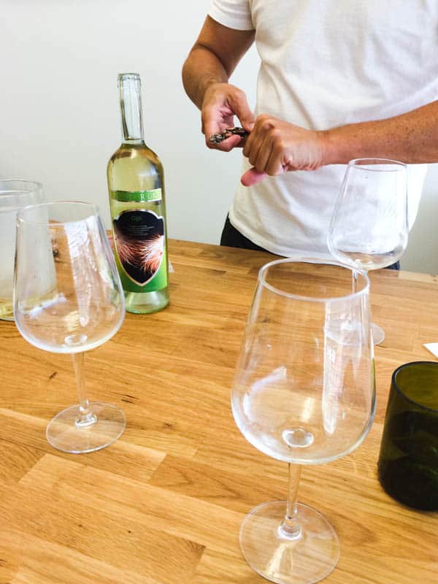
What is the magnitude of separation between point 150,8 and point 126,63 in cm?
22

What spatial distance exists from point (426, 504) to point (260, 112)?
2.69ft

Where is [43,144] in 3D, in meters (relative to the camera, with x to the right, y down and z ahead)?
(-0.79, -0.67, 2.23)

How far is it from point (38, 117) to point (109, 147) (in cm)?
37

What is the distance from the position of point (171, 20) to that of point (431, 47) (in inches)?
49.8

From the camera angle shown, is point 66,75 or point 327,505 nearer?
point 327,505

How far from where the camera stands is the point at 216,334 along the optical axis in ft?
2.20

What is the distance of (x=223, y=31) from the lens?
1103 mm

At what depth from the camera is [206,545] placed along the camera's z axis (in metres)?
0.38

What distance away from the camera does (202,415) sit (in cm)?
52

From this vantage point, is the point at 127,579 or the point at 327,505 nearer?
the point at 127,579

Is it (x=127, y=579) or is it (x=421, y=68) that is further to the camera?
(x=421, y=68)

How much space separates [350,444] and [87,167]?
2.09m

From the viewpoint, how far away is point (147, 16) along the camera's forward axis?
1.84 m

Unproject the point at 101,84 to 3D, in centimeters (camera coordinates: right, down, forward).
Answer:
(-48, -85, 202)

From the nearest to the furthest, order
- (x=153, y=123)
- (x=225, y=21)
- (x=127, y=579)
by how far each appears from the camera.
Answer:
(x=127, y=579)
(x=225, y=21)
(x=153, y=123)

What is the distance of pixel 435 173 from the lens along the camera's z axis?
66.2 inches

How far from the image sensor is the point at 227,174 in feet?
6.48

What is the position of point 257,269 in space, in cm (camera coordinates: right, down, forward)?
(7, -4, 87)

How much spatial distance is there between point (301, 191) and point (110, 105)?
136 cm

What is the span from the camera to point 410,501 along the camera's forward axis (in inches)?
16.3

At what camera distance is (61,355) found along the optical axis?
623 mm

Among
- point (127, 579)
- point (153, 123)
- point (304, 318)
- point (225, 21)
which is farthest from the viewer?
point (153, 123)
